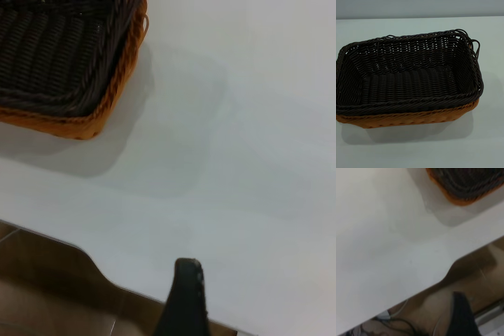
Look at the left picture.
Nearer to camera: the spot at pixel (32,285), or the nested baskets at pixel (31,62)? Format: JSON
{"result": "nested baskets at pixel (31,62)"}
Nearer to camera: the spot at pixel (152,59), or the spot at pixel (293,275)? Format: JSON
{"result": "spot at pixel (293,275)"}
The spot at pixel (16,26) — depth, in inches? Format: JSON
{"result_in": 21.5}
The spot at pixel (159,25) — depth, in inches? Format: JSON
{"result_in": 23.8}
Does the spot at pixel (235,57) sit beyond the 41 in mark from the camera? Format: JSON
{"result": false}
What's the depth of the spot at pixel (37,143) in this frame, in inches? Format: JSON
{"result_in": 21.3}
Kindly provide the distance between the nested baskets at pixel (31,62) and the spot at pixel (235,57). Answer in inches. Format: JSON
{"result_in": 10.7}
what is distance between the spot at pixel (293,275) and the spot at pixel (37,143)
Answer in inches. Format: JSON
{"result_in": 13.7}
